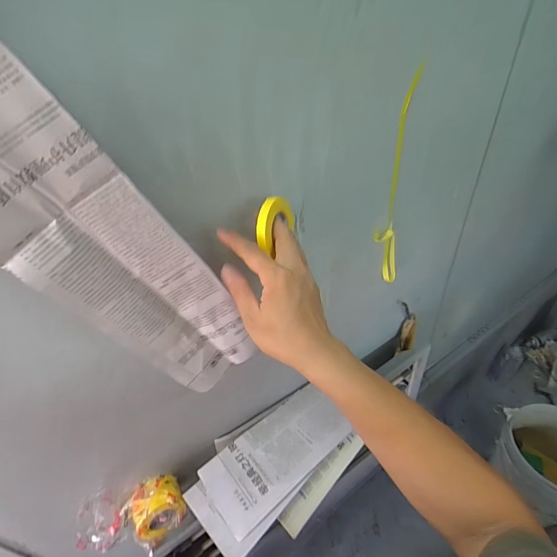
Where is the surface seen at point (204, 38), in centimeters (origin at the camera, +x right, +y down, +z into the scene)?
(-6.5, -21.1, 29.7)

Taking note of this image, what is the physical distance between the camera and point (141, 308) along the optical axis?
0.366 metres

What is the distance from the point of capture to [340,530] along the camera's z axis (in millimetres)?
1276

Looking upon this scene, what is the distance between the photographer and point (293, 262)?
0.343 meters

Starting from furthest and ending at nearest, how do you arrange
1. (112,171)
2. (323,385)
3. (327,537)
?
(327,537) > (323,385) > (112,171)

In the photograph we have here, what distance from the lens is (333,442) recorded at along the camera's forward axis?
56.8 cm

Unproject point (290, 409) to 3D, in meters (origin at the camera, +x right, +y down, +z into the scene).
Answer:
(0.023, 0.246, 0.637)

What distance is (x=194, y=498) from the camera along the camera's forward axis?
21.02 inches

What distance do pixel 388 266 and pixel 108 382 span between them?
1.598 feet

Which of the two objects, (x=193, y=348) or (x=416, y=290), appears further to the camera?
(x=416, y=290)

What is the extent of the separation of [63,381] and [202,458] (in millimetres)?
325

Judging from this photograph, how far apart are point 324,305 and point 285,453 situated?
258 mm

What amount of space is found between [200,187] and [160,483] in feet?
1.565

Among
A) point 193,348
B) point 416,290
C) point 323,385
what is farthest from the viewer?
point 416,290

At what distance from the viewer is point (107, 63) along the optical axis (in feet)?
0.886

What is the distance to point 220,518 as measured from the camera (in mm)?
505

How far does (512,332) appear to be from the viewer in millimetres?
1453

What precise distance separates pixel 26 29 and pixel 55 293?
0.203 m

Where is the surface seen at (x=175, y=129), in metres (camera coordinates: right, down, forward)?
(-0.096, -0.139, 0.317)

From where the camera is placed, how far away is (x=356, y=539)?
1.263 meters

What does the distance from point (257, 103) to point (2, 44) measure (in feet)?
0.670

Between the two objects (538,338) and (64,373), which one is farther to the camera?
(538,338)
